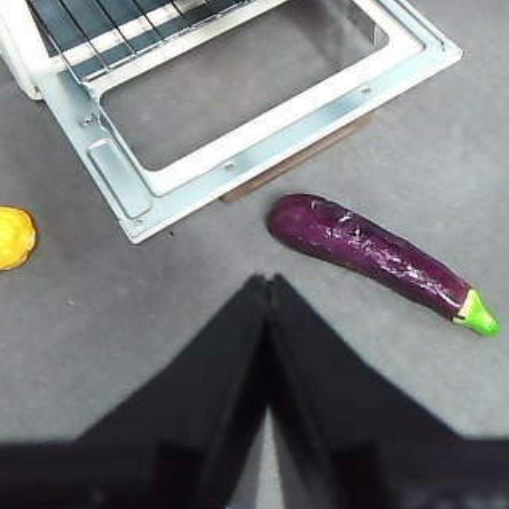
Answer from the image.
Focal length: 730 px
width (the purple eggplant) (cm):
3.4
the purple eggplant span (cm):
15.3
